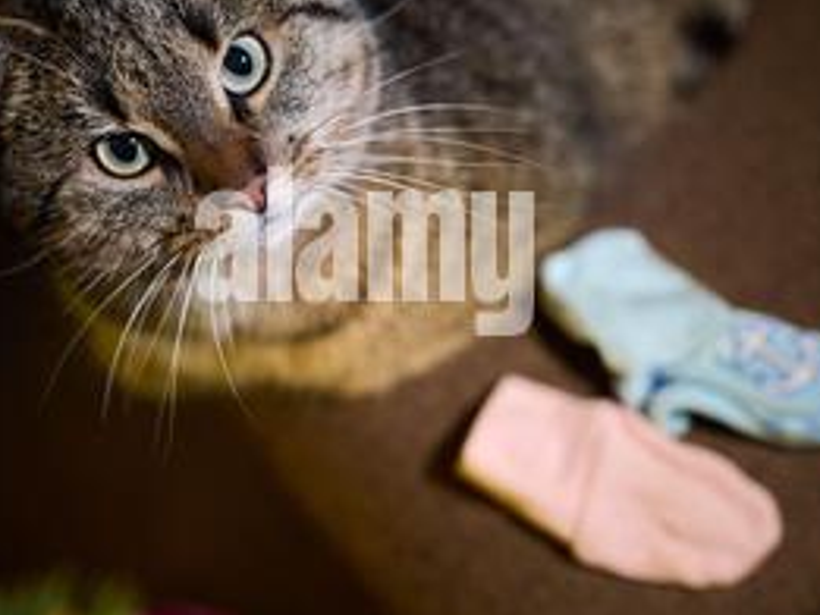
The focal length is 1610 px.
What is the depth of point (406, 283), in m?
0.434
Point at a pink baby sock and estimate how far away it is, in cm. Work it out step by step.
Location: (620, 487)
Endpoints: (475, 425), (768, 553)
Size in the image = √((768 - 475)² + (553 - 425)²) = 320 px
Real size ≈ 8.6 cm
Depth = focal length × real size / size in the image = 1610 × 8.6 / 320 = 43.3 cm
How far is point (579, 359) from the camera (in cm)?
45.5
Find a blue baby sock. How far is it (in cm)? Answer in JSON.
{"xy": [705, 349], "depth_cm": 43.8}
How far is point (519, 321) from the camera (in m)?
0.457
